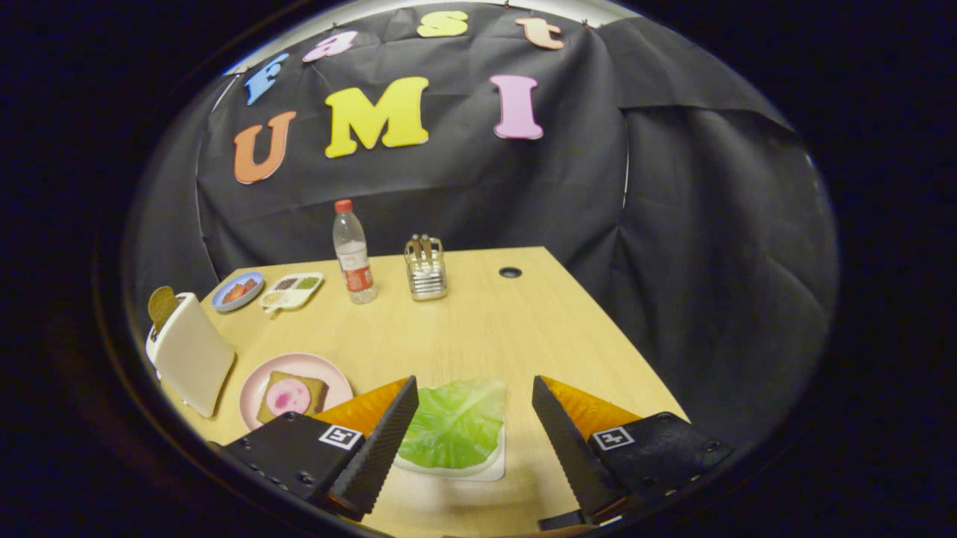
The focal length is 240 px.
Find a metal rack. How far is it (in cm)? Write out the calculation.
Location: (425, 269)
Edge pixels: (407, 269), (444, 264)
Size in the image = √((444 − 407)² + (269 − 264)²) = 37 px
Actual size ≈ 7.6 cm
Depth = focal length × actual size ÷ size in the image = 240 × 7.6 ÷ 37 = 49.3 cm
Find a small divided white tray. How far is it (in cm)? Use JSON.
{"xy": [292, 291], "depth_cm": 46.1}
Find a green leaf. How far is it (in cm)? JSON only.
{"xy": [454, 422], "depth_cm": 21.7}
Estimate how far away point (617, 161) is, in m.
0.688
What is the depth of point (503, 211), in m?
0.825
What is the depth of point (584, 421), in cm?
8.3
